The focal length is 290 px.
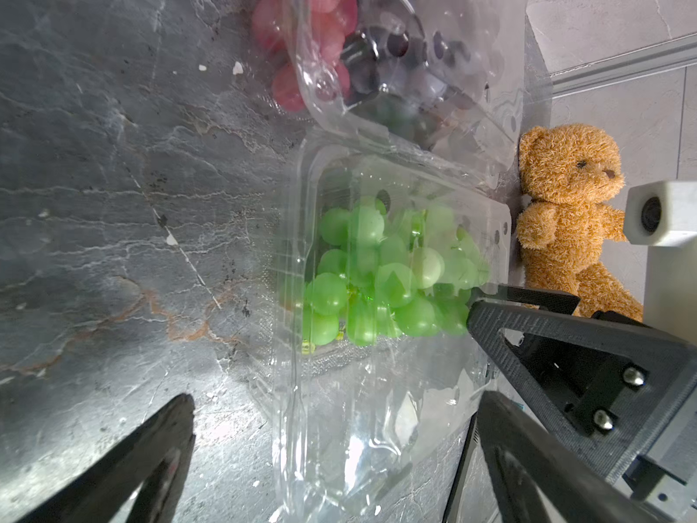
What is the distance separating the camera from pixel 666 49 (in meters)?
0.494

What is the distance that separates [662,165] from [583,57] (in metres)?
0.225

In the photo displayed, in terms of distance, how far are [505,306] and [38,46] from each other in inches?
8.08

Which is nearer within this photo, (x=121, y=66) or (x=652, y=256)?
(x=121, y=66)

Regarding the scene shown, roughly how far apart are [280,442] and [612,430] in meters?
0.158

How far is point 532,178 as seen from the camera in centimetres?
43.1

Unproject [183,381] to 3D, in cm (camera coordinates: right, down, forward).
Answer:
(-7.1, 4.7, 12.4)

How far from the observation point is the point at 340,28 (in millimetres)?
118

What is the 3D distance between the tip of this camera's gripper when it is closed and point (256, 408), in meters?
0.074

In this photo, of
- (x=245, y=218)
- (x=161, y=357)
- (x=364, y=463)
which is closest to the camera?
(x=161, y=357)

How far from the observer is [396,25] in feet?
0.410

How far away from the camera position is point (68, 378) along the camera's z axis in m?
0.097

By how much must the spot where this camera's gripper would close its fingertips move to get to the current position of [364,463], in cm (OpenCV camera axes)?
(1.5, 9.3, 12.6)

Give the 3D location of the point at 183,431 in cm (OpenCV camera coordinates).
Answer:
(-5.1, 4.8, 8.9)

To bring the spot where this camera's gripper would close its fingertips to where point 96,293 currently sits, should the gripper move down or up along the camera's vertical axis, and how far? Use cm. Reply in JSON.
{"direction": "up", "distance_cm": 3.6}

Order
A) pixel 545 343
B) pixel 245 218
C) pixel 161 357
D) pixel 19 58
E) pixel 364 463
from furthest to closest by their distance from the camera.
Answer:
pixel 364 463
pixel 545 343
pixel 245 218
pixel 161 357
pixel 19 58

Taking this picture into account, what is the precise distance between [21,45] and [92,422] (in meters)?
0.116

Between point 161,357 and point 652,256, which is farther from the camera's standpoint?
point 652,256

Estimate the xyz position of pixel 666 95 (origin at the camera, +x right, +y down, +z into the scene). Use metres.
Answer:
(0.545, -0.268, 0.512)

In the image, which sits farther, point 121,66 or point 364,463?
point 364,463

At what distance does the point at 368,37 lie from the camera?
0.412ft

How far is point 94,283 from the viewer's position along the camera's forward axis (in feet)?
0.326

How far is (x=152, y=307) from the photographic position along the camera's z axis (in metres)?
0.113

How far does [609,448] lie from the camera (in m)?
0.138

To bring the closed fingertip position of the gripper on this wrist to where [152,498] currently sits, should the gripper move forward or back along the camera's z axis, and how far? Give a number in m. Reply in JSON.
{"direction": "back", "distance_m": 0.017}

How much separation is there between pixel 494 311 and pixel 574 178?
36.0cm

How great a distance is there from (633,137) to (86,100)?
0.765 m
